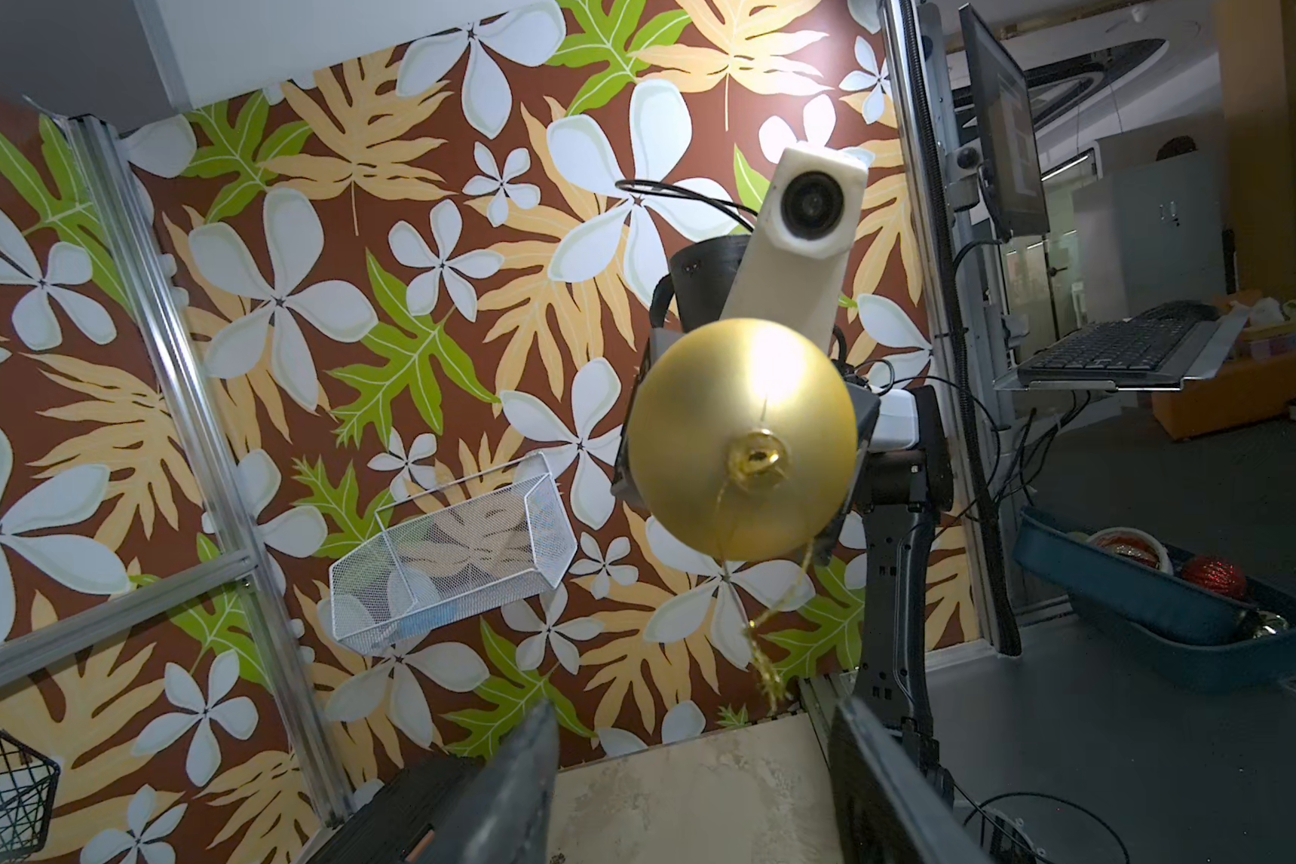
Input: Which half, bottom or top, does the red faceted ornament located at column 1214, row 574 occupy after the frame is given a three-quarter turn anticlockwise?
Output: bottom
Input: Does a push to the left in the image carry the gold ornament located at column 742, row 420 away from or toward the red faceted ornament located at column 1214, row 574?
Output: away from
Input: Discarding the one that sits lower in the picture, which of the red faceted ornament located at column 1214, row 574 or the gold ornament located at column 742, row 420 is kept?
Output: the gold ornament
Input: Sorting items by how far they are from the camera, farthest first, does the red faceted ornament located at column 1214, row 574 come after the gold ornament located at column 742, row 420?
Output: no
